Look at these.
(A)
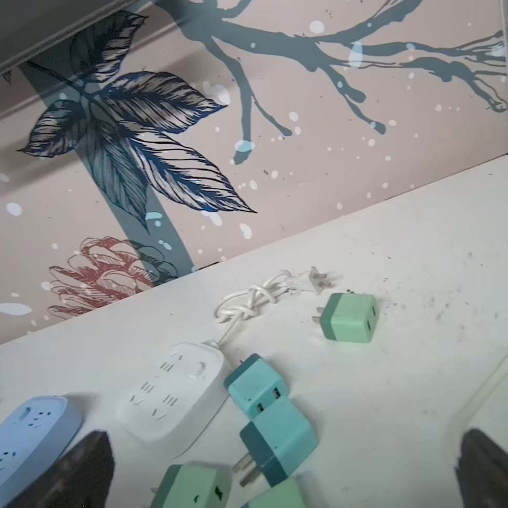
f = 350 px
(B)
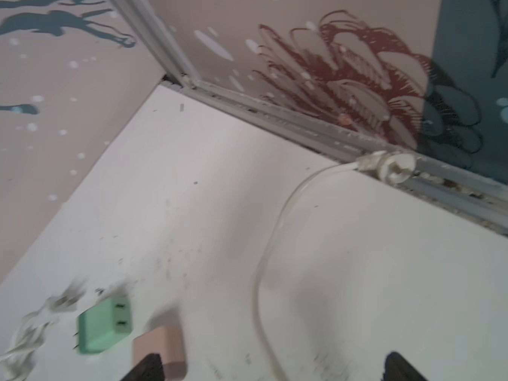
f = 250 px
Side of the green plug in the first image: right.
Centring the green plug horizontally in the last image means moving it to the right.
